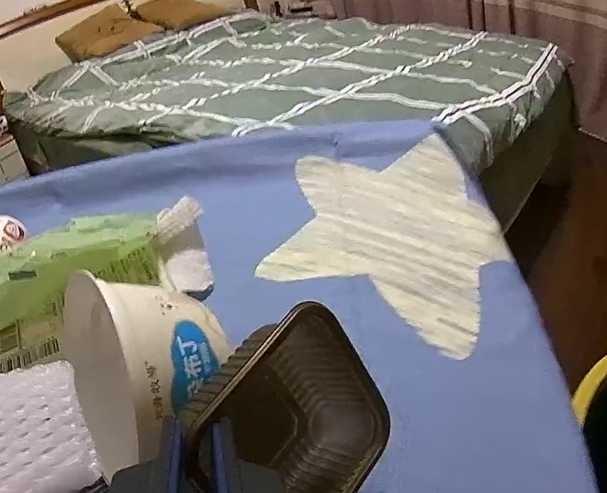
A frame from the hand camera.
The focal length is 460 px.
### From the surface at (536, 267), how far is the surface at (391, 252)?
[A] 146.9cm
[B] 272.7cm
[A]

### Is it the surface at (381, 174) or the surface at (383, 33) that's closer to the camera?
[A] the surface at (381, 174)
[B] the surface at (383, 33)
[A]

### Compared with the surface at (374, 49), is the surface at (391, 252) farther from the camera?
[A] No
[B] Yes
[A]

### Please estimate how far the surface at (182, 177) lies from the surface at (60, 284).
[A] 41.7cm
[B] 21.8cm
[B]

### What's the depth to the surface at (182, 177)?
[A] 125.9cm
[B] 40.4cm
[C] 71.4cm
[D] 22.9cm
[B]

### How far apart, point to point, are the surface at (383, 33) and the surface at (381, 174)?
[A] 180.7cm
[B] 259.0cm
[A]

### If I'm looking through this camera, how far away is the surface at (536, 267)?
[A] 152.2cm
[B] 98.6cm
[A]

